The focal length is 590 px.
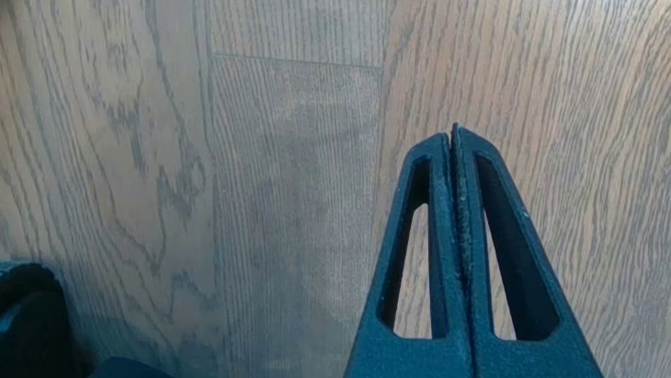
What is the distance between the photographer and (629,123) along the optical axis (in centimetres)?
41.5

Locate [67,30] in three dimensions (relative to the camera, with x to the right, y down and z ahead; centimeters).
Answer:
(-19.3, -11.5, 44.6)

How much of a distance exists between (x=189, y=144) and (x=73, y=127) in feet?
0.298

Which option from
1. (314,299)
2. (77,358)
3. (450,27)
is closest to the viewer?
(450,27)

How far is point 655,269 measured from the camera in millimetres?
458

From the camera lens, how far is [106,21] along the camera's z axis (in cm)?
43.8

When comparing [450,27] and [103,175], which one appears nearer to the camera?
[450,27]

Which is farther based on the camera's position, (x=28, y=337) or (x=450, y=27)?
(x=28, y=337)

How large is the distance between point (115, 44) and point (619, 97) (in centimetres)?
37.0

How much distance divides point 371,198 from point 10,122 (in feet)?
0.933

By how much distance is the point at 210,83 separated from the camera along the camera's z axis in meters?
0.446

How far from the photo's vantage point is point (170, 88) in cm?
45.2

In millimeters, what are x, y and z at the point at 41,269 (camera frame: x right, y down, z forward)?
(-238, 64, 508)

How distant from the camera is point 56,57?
0.454 meters

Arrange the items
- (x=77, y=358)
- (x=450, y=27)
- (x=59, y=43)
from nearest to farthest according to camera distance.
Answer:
(x=450, y=27) → (x=59, y=43) → (x=77, y=358)

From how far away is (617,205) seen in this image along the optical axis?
442 mm

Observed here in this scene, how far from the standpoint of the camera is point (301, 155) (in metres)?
0.458

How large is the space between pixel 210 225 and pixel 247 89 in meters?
0.120

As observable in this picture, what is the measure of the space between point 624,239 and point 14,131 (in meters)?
0.488

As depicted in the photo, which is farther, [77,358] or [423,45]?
[77,358]

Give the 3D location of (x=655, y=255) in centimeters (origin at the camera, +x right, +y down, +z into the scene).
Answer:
(25.9, 5.4, 45.3)

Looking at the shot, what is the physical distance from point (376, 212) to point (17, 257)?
1.016 feet

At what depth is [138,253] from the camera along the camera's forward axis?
0.512 m
